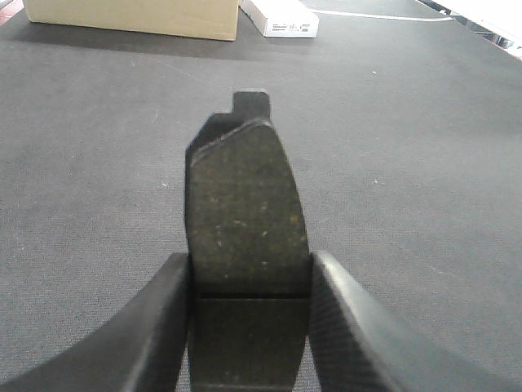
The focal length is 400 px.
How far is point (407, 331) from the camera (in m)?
0.081
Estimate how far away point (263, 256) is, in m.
0.114
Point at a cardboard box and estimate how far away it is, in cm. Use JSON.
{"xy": [189, 18], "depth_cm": 89.4}
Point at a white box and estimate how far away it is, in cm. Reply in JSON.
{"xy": [278, 18], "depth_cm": 97.3}
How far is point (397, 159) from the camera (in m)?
0.587
